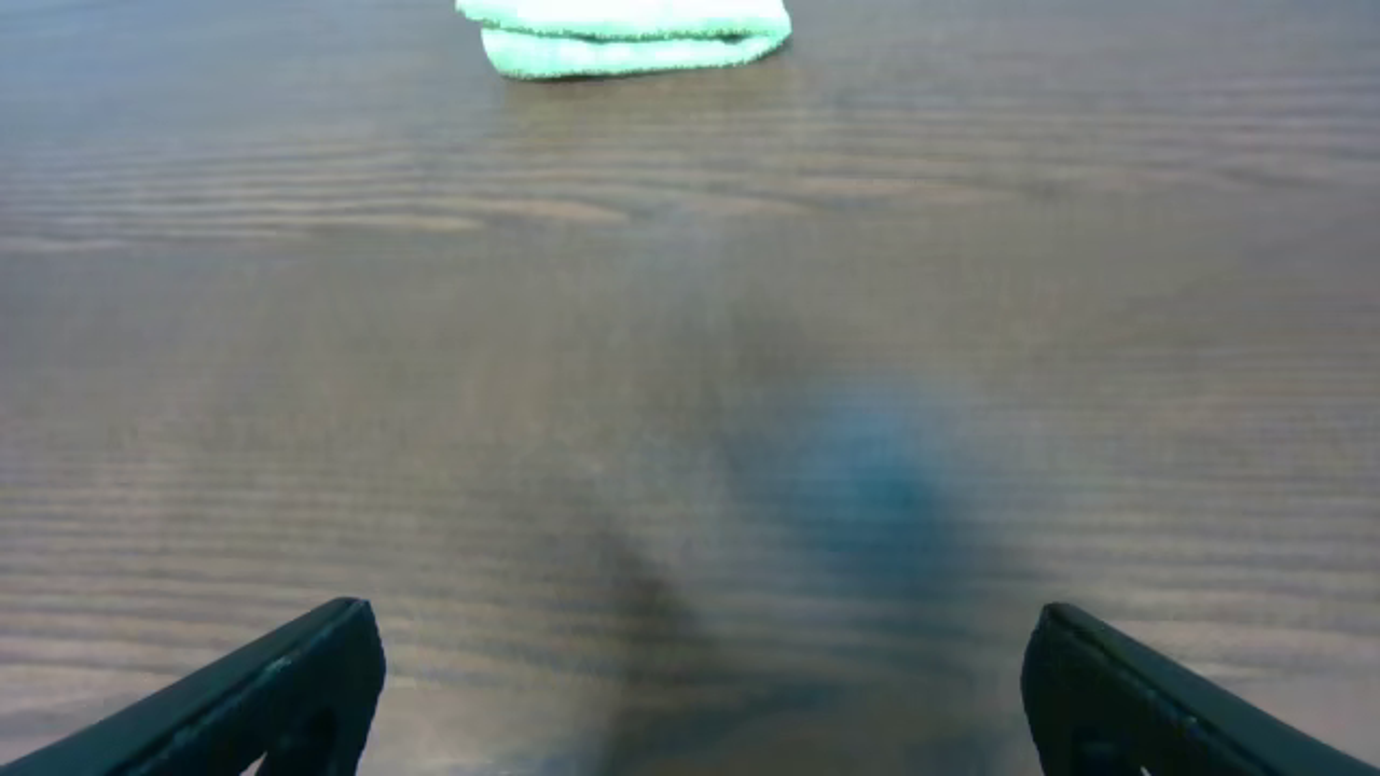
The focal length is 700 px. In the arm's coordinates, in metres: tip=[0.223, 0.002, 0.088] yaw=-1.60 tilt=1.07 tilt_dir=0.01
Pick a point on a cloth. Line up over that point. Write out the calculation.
Cloth: pixel (553, 39)
Where the gripper would land: (715, 747)
Gap right in the image ≈ -0.072 m
Gap up in the image ≈ 0.297 m
Image right, in the arm's axes = (cos(yaw), sin(yaw)) = (cos(-1.60), sin(-1.60)) = (-0.029, -1.000)
Image up, in the arm's axes = (-sin(yaw), cos(yaw)) = (1.000, -0.029)
Move = gap right · image right + gap up · image up = -0.072 · (-0.029, -1.000) + 0.297 · (1.000, -0.029) = (0.299, 0.063) m
New position = tip + move = (0.223, 0.002) + (0.299, 0.063) = (0.522, 0.065) m
Distance to move = √(0.299² + 0.063²) = 0.306 m
Lined up before moving (within 0.02 m)? 0.306 ≥ 0.02, so no
